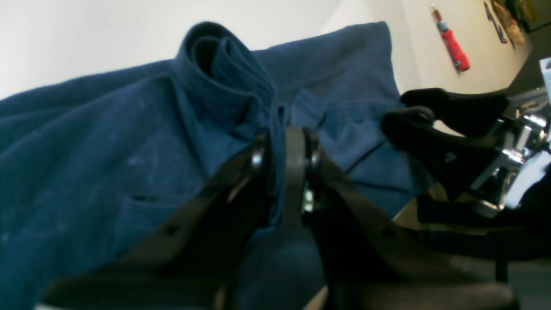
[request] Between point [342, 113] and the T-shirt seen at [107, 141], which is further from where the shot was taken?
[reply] point [342, 113]
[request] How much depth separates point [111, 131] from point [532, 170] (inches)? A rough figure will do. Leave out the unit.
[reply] 2
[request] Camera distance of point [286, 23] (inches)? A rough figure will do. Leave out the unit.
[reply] 9
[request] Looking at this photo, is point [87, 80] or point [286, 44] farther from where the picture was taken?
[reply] point [286, 44]
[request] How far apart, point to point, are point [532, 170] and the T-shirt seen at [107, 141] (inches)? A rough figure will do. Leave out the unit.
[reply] 12
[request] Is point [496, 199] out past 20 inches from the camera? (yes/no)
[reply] No.
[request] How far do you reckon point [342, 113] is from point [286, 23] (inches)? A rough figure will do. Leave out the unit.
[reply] 4
